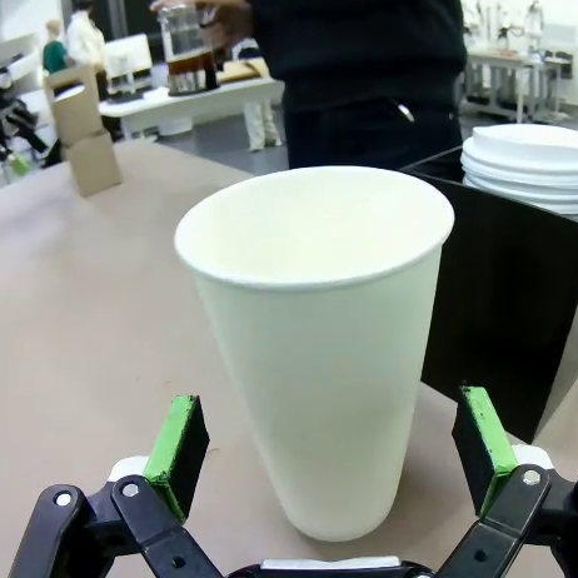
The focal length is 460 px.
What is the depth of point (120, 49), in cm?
434.3
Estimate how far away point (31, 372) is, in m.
0.337
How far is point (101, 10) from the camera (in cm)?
525.9
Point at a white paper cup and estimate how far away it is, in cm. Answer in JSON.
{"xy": [338, 287], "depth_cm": 11.0}
